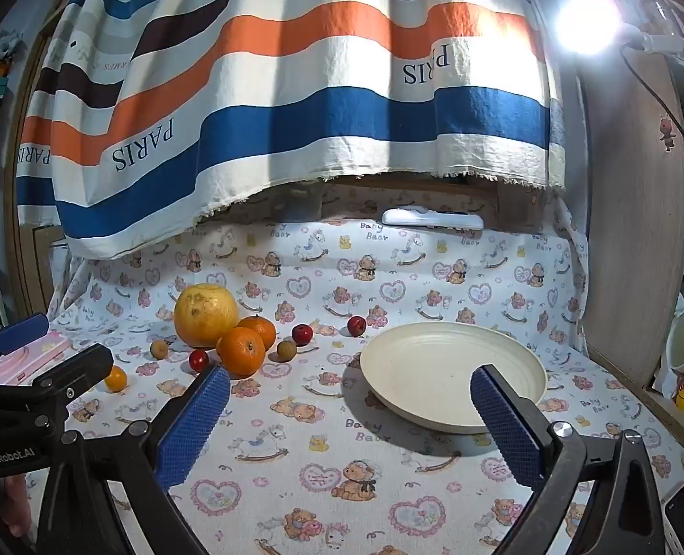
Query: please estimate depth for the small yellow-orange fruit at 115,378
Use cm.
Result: about 21.8 centimetres
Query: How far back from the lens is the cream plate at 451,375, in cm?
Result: about 27.5 centimetres
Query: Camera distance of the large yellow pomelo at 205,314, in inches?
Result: about 12.2 inches
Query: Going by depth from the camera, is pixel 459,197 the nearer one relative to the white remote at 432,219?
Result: no
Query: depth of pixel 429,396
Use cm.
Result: about 24.6 centimetres
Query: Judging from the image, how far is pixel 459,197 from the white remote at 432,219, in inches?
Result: about 6.4 inches
